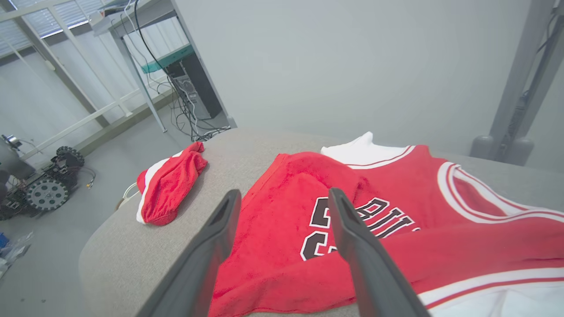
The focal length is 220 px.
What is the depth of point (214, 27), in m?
0.740
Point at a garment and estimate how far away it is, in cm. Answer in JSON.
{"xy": [165, 182], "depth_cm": 39.5}
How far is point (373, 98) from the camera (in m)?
0.595
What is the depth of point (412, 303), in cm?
5.5
